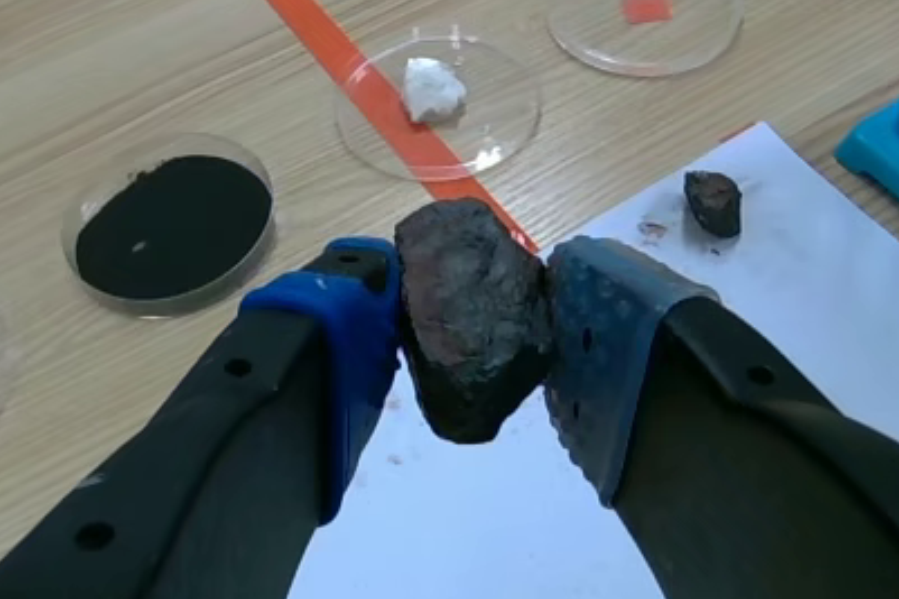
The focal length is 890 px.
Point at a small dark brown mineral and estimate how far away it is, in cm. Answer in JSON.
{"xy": [711, 196], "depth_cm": 32.5}
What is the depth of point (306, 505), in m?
0.107
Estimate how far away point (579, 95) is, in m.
0.387
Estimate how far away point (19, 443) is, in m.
0.311
